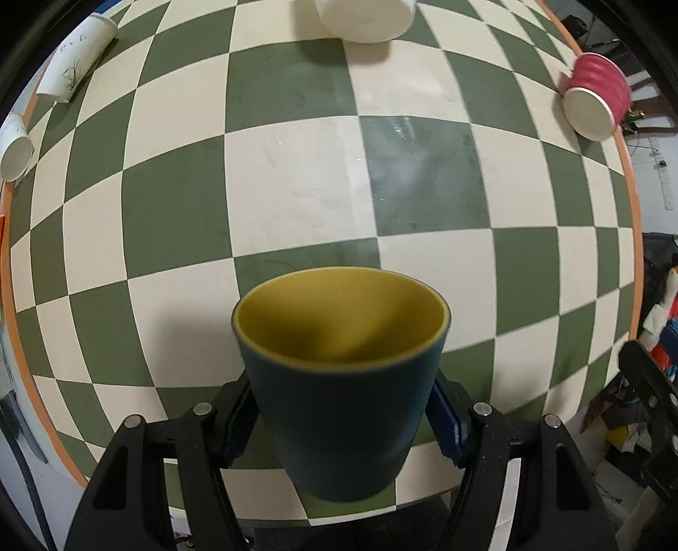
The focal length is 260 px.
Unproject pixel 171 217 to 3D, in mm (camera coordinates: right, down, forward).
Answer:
(-100, -41, 125)

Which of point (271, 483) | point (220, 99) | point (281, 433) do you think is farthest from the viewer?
point (271, 483)

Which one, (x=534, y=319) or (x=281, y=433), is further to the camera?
(x=534, y=319)

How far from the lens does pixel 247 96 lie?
0.395 feet

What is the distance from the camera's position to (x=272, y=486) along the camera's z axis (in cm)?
15.3

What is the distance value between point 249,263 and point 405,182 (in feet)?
0.32

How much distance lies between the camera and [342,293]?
0.10 metres

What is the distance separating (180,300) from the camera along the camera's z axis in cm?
13.2

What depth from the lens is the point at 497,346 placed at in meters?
0.16

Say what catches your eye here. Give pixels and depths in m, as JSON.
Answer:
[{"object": "dark teal cup", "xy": [343, 403], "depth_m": 0.057}]

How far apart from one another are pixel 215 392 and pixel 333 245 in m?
0.12

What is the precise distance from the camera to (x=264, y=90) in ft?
0.40

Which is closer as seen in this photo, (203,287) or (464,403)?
(464,403)

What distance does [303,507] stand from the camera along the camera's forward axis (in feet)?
0.52

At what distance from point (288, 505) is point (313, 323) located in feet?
0.59

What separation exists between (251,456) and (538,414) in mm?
256

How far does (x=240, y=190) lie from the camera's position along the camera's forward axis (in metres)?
0.13

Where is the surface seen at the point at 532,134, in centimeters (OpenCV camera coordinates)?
(15.7, -12.6, 14.2)
